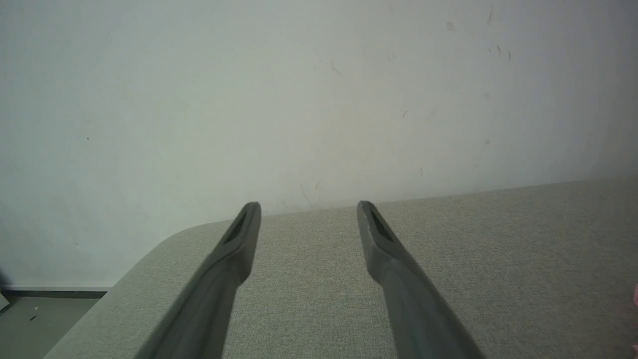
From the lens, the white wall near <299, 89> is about 42.0 centimeters away.
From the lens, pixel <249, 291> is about 28.2 centimeters away.
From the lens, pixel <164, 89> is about 44.4 centimeters away.
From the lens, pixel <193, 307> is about 6.2 centimeters away.
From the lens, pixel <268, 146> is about 47.2 centimeters away.
